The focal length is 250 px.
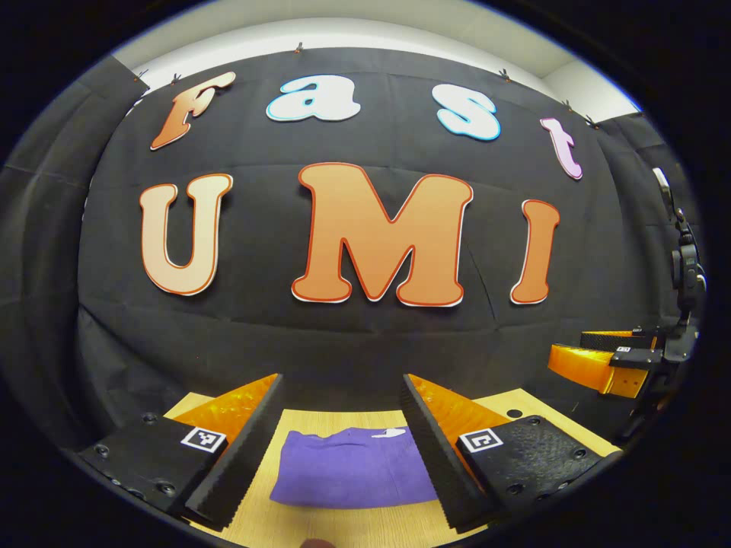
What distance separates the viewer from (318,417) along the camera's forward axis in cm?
55.2

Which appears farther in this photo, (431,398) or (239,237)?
(239,237)

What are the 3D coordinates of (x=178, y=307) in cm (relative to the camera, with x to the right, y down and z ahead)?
(-46.4, 9.4, 47.3)

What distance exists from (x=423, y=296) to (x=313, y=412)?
1.547 feet

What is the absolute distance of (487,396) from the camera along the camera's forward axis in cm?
64.2

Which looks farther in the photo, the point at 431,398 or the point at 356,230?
the point at 356,230

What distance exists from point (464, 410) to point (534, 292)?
0.629 meters

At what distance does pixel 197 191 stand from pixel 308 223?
0.965 feet

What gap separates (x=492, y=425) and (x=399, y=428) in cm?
57.9

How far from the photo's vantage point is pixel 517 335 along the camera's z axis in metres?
0.592

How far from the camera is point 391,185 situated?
479mm

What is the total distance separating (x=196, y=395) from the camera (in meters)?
0.540

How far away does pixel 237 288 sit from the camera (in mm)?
483

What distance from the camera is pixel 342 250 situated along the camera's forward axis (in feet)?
1.578

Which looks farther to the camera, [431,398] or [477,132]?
[477,132]

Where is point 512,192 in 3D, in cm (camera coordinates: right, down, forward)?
(38.2, -23.3, 50.9)

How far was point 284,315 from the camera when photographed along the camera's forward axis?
1.647 feet
